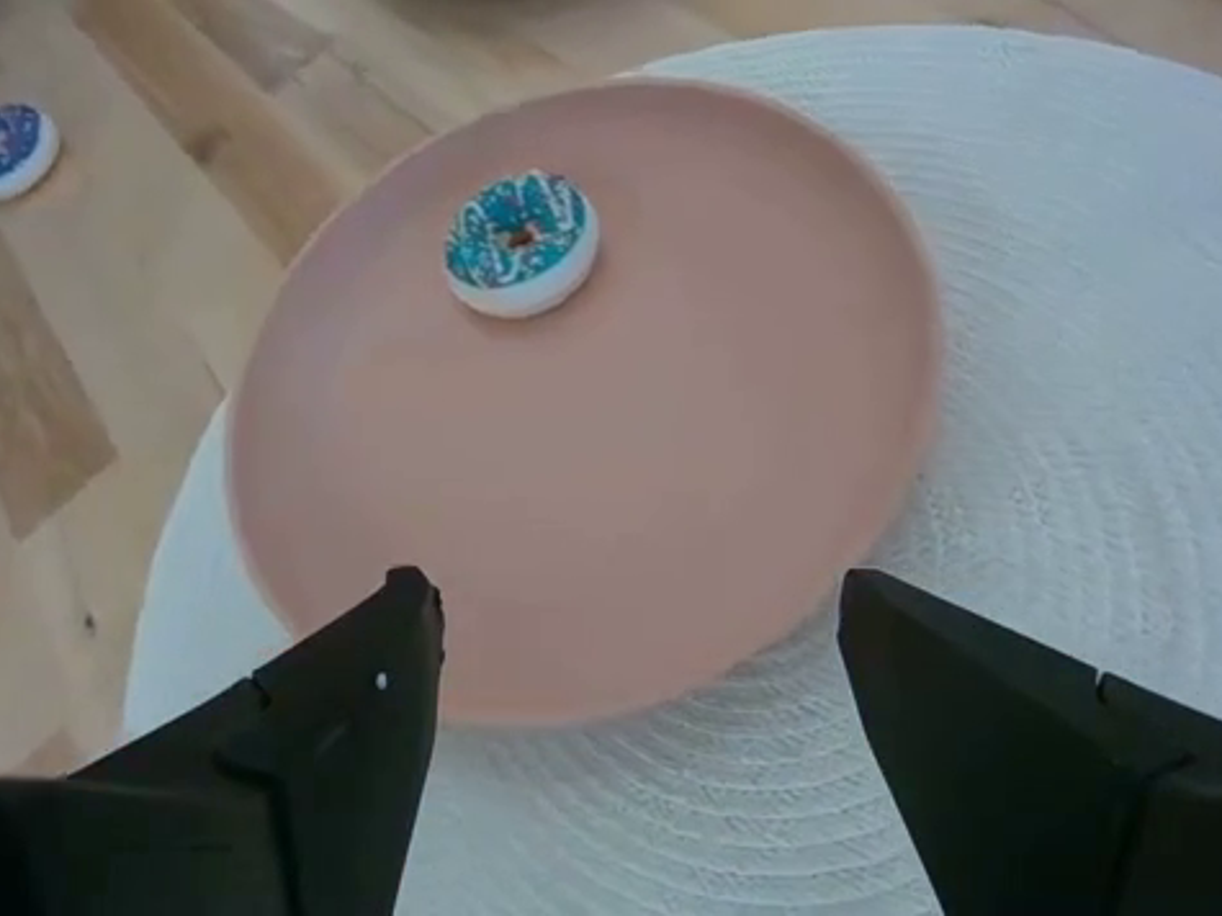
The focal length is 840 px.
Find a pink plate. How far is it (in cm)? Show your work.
Position in the image: (587, 428)
Edge pixels: (453, 649), (752, 97)
Apparent span = √((752 − 453)² + (649 − 97)²) = 628 px
True span ≈ 17.6 cm
Distance from the camera = focal length × true span / apparent span = 840 × 17.6 / 628 = 23.5 cm
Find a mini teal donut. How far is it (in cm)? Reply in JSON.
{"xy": [518, 240], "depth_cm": 24.9}
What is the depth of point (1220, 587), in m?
0.18
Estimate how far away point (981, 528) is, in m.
0.20
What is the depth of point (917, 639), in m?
0.09
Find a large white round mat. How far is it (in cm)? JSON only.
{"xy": [1130, 374], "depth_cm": 20.1}
